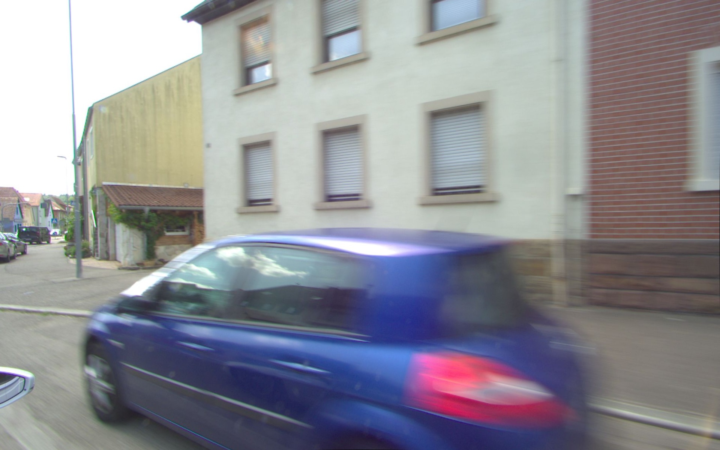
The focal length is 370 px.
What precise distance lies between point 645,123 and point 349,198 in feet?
17.2

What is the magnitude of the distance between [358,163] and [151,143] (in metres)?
14.8

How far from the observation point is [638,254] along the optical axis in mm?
5353

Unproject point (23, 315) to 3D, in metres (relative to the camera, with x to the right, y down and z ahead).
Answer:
(-6.07, 1.46, 6.63)

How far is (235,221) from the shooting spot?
31.8 ft

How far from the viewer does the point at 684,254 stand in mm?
5096

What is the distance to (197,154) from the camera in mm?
19582

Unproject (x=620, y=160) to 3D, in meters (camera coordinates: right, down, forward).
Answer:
(3.87, -1.02, 5.47)

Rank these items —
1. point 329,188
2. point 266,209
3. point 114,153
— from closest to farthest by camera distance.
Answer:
point 329,188, point 266,209, point 114,153

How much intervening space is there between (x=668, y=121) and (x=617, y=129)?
23.6 inches

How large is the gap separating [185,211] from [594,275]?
45.7 ft

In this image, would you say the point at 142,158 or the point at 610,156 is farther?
the point at 142,158

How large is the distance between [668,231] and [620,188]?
0.83 m

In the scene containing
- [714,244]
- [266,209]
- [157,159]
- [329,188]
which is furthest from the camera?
[157,159]

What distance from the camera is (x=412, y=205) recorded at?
716 centimetres

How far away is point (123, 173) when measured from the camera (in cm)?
1750

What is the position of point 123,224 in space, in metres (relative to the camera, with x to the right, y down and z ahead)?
(-8.81, -0.25, 13.66)

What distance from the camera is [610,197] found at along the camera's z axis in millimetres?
5530

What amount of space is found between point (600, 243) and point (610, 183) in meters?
0.89

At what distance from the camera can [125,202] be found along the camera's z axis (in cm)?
1303

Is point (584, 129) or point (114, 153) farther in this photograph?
point (114, 153)

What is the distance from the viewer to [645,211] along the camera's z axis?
5.33m

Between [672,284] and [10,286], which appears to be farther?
[10,286]
